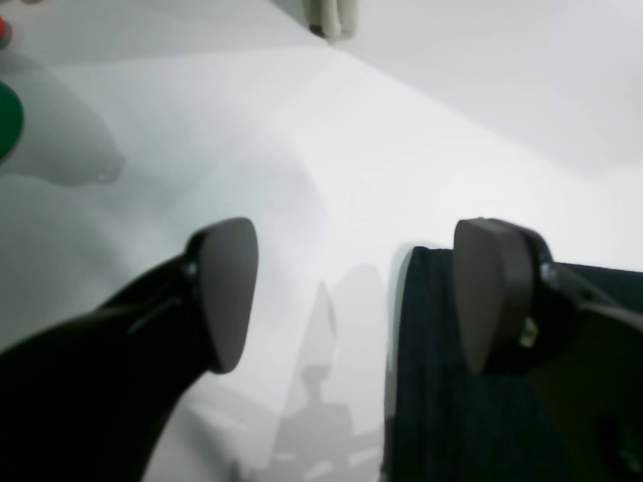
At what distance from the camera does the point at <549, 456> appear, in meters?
approximately 0.173 m
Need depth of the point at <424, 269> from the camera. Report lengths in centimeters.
approximately 19.8 cm
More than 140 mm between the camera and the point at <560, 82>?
yes
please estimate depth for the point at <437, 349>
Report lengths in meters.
approximately 0.191 m
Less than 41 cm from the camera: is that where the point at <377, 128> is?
yes
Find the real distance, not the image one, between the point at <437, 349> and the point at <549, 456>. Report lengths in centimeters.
approximately 7.7 cm
